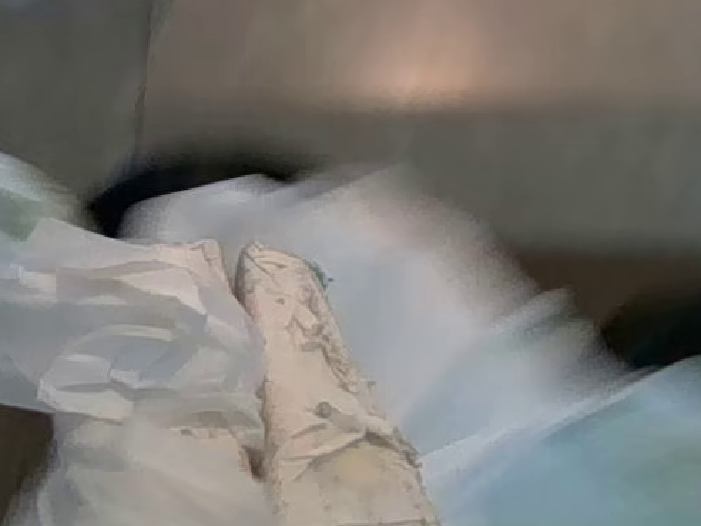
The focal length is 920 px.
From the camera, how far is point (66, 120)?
0.860m

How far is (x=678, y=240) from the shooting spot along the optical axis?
86.2 cm

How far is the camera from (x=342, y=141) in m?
0.872

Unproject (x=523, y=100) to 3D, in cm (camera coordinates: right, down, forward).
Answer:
(15.0, -14.6, 90.7)

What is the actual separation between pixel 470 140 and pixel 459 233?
9.4cm

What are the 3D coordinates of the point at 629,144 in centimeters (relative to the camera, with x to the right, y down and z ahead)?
(23.8, -10.2, 89.7)

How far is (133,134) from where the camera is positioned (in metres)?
0.858

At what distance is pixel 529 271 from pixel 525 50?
0.224 m

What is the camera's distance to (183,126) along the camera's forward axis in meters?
0.866

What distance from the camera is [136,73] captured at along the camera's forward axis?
2.909ft

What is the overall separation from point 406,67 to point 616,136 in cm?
19.5

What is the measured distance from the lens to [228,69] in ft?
2.936

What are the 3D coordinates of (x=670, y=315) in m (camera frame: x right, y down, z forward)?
(0.155, 0.028, 0.505)

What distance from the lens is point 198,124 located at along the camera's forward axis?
0.866m

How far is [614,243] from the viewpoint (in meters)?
0.856
